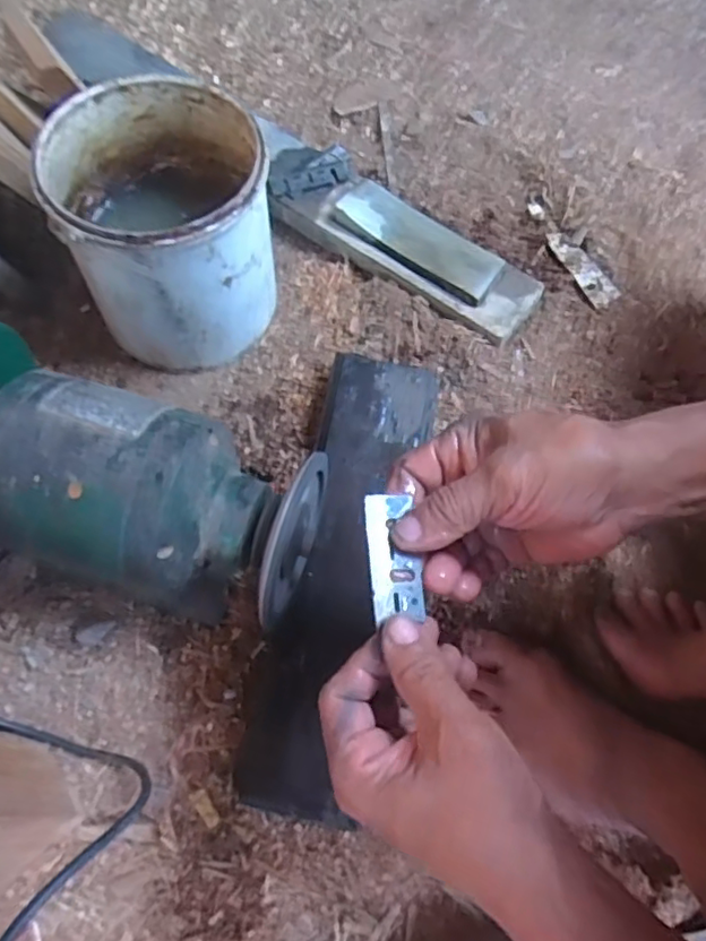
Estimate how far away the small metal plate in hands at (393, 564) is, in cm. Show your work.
Endpoints: (389, 494), (402, 616)
Physical span ≈ 6.2 cm
Span in pixels = √((402 − 389)² + (616 − 494)²) = 123 px
Focal length ≈ 680 px
Distance from the camera = focal length × physical span ÷ span in pixels = 680 × 6.2 ÷ 123 = 34.3 cm
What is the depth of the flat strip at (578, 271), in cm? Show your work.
Endpoints: (555, 232), (610, 305)
Physical span ≈ 9.4 cm
Span in pixels = √((610 − 555)² + (305 − 232)²) = 91 px
Distance from the camera = focal length × physical span ÷ span in pixels = 680 × 9.4 ÷ 91 = 70.2 cm
